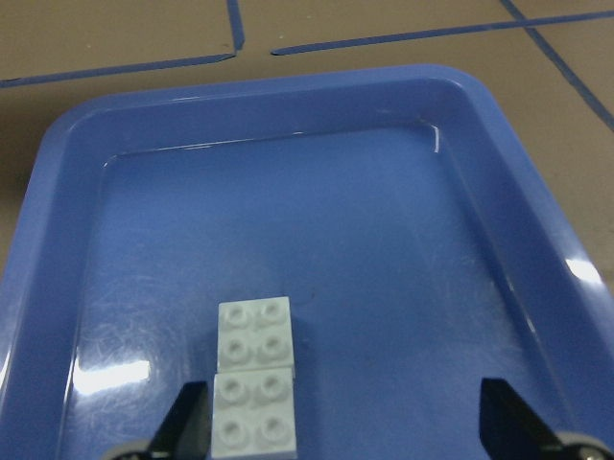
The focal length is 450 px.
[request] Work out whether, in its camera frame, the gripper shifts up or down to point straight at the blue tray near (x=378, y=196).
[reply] Up.
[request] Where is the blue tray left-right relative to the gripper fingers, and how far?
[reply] Right by 2.9 centimetres.
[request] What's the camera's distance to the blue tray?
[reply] Approximately 26.5 centimetres.
